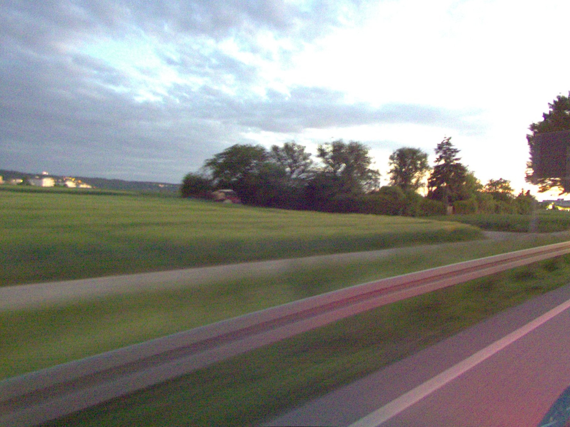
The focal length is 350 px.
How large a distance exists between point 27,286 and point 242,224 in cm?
1196

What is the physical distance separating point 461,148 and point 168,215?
6447cm

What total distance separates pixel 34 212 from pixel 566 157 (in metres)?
26.9

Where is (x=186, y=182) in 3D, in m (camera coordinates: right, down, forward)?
(-16.37, -4.96, 59.41)

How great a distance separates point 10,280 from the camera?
363 inches

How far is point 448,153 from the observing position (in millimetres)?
70630

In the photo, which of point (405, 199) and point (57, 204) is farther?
point (405, 199)

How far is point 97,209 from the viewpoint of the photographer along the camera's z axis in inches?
998

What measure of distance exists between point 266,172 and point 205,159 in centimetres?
1423

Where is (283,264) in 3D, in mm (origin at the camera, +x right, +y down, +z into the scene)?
(-30, 1399, 10201)

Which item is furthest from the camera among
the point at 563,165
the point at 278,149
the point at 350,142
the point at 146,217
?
the point at 278,149

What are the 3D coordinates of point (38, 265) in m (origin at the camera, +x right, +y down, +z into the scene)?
(-6.89, 1.40, 10.15)

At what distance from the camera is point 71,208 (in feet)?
79.9

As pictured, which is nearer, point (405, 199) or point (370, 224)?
point (370, 224)

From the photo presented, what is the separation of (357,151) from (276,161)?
11779 mm

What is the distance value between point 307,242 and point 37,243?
10076mm

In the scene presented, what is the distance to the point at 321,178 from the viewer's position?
49553 millimetres

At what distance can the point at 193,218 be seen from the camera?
22073 mm

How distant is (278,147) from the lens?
54500 millimetres

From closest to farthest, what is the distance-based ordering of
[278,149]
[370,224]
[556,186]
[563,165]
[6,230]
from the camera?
[6,230], [563,165], [370,224], [556,186], [278,149]

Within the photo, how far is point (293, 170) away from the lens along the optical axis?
5695 cm

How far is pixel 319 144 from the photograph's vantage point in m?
52.4

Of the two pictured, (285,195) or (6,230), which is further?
(285,195)
